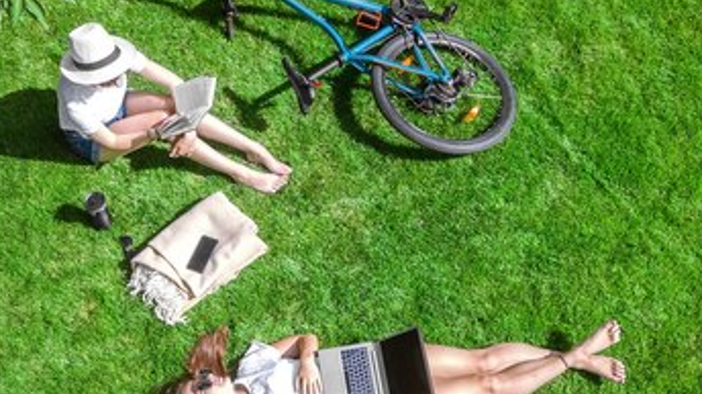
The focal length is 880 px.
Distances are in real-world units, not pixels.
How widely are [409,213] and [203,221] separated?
1.58 metres

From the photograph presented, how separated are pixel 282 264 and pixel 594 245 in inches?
95.1

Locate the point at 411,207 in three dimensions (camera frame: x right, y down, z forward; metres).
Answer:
(0.48, 0.08, 6.88)

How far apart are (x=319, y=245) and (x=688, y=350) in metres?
2.87

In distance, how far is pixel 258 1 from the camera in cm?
755

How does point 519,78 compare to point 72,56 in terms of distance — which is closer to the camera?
point 72,56

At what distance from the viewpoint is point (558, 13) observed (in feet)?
25.0

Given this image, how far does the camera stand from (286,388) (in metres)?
5.73

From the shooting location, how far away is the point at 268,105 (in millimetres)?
7220

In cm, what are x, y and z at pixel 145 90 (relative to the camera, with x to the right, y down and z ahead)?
(-164, -85, 707)

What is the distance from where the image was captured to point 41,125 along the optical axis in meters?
7.04

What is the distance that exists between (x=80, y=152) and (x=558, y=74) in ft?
12.9

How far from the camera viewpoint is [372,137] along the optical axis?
7.10 meters

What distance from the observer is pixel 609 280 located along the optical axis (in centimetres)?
663

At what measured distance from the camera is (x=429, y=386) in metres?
5.52

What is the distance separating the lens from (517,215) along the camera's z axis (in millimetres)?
6849

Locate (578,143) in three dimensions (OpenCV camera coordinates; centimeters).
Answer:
(187, -44, 710)

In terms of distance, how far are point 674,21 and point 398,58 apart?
2.60 metres

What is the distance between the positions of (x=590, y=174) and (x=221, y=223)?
116 inches
